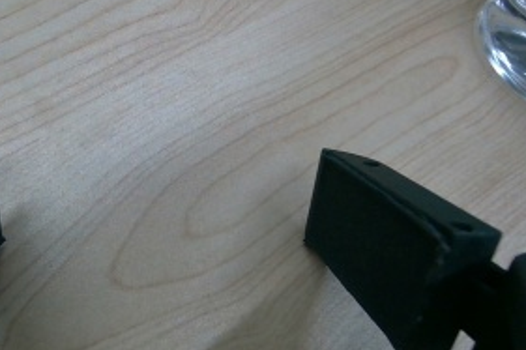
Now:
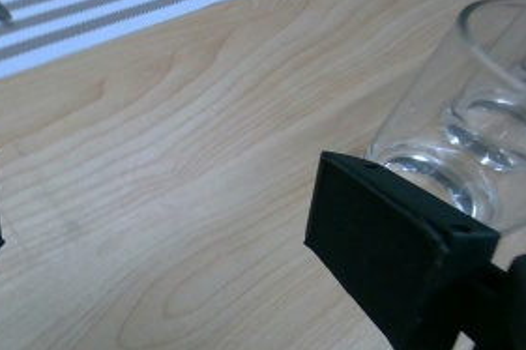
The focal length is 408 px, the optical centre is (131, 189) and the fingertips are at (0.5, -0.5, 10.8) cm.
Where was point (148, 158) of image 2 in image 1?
[161, 3]
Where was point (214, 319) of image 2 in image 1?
[263, 239]
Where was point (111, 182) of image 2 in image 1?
[103, 40]
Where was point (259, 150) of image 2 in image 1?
out of view
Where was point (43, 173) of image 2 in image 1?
[2, 29]
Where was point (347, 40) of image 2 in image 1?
out of view
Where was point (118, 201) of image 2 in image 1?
[115, 66]
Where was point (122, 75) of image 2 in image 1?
out of view
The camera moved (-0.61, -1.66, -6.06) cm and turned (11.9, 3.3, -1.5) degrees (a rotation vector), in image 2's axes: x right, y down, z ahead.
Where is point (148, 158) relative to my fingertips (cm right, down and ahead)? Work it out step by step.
Match in image 1: (161, 3)
Lens distortion: small
Corrected for the turn = (161, 3) rotated by (-11.9, -3.3, 1.5) degrees = (140, 99)
Shift in y = 99 - 158 = -59 px
Pixels from centre = 99 - 189 = -90 px
Depth = (focal length * move down - pixels from centre * move ahead) / shift = (408 * (-1.66) - (-90) * (-6.06)) / (-59) = (-677.28 - 545.4) / (-59) = -1222.68 / (-59) = 20.7 cm
Right of the camera = (x - centre x) * depth / focal length = (148 - 131) * 20.7 / 408 = 0.9 cm
Down from the camera = (y - centre y) * depth / focal length = (158 - 189) * 20.7 / 408 = -1.6 cm
Offset = (right, down, depth) - fingertips = (0.9, -1.6, 20.7) - (0.5, -0.5, 10.8) = (0.4, -1.1, 9.9) cm
Is that point where the fingertips would close? no
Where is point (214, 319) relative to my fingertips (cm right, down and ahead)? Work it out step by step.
Match in image 1: (263, 239)
Lens distortion: small
Corrected for the turn = (263, 239) rotated by (-11.9, -3.3, 1.5) degrees = (241, 330)
Shift in x = 241 - 214 = 27 px
Pixels from centre = 241 - 131 = 110 px
Depth = (focal length * move right - pixels from centre * move ahead) / shift = (408 * (-0.61) - 110 * (-6.06)) / 27 = (-248.88 - (-666.6)) / 27 = 417.72 / 27 = 15.5 cm
Right of the camera = (x - centre x) * depth / focal length = (214 - 131) * 15.5 / 408 = 3.2 cm
Down from the camera = (y - centre y) * depth / focal length = (319 - 189) * 15.5 / 408 = 4.9 cm
Offset = (right, down, depth) - fingertips = (3.2, 4.9, 15.5) - (0.5, -0.5, 10.8) = (2.7, 5.4, 4.7) cm
Is that point where the fingertips would close? no
